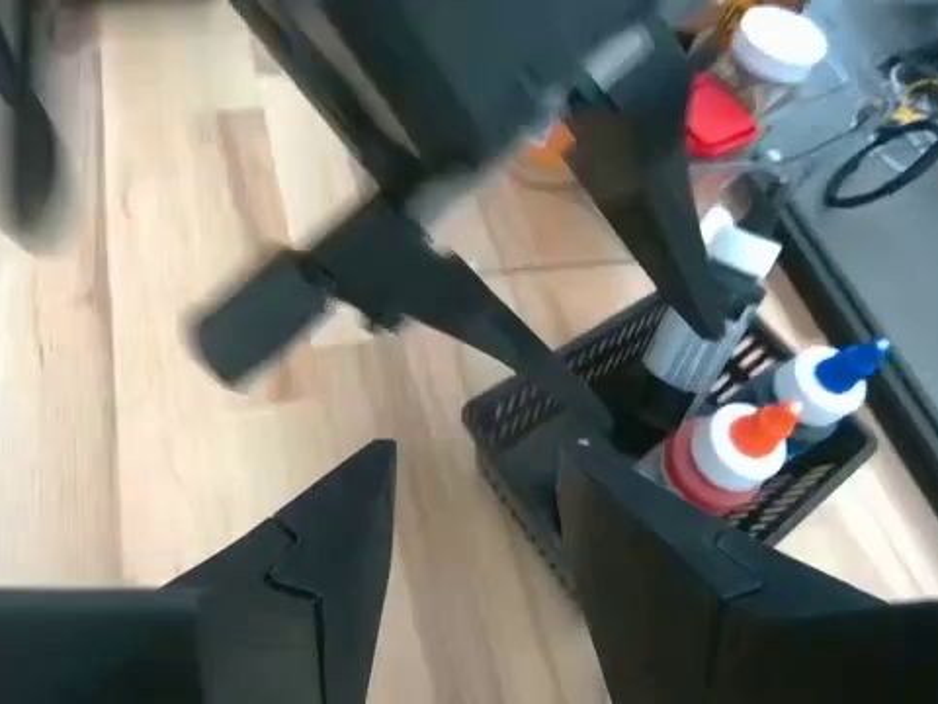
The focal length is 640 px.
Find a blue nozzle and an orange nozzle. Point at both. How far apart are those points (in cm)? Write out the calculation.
Blue nozzle: at (851, 364), depth ~ 22.2 cm
Orange nozzle: at (763, 429), depth ~ 20.3 cm
Offset in the image plane ~ 4.6 cm
Depth offset = 22.2 - 20.3 = 1.9 cm
Distance = sqrt(offset in the image plane**2 + depth offset**2) = sqrt(4.6**2 + 1.9**2) = 5.0 cm
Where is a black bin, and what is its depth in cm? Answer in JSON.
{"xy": [511, 417], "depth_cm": 28.2}
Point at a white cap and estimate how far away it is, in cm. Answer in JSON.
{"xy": [823, 403], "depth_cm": 23.0}
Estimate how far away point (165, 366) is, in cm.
30.0
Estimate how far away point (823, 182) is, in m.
1.741
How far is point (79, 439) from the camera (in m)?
0.278
